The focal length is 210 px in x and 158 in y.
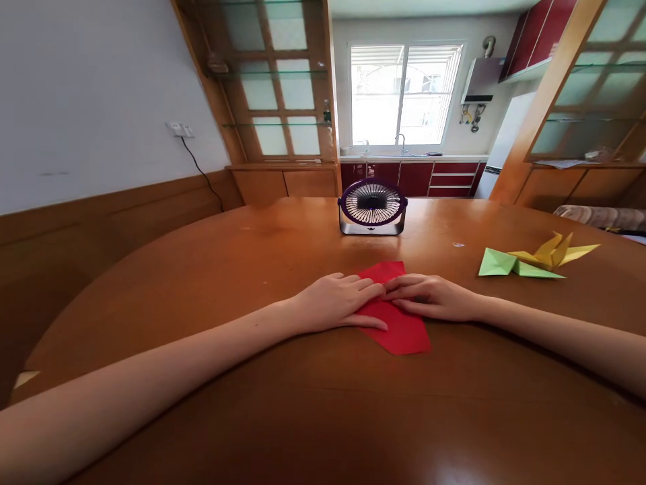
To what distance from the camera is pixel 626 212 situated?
1.04 m

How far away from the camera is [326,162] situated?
1776mm

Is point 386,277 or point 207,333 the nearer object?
point 207,333

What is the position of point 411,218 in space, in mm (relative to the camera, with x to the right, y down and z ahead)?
(1683, -600, 3852)

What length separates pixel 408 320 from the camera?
265 millimetres

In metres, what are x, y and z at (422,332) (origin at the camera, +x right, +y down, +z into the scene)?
(0.122, 0.148, 0.245)

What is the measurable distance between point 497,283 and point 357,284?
0.24m

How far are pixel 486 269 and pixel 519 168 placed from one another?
1874 millimetres

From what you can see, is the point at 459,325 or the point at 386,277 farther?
the point at 386,277

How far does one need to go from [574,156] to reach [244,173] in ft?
8.96

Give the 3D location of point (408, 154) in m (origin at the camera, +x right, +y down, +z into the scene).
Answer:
(1.248, -1.703, 2.968)

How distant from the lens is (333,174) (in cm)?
169.6

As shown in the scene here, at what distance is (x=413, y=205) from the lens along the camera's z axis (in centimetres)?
426.4

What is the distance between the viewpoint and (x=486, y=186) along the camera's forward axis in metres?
2.18

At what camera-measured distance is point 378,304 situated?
0.30m

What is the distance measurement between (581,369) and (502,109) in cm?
413.3

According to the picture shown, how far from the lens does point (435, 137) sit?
300.8cm

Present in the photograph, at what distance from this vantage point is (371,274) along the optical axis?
37.9 centimetres

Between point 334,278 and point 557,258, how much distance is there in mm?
385

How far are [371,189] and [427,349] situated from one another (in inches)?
16.96
